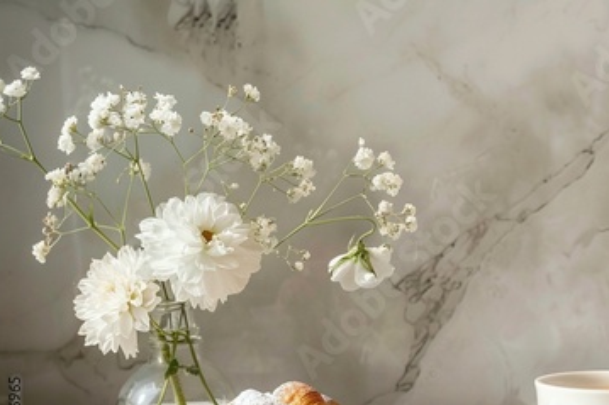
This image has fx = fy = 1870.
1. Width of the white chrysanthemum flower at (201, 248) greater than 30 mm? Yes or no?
Yes.
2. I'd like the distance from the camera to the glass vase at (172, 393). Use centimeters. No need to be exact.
115 cm.
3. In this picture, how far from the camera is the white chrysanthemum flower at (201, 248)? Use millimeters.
1087 mm.
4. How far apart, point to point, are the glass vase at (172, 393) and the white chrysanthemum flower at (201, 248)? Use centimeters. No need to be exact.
11 cm.
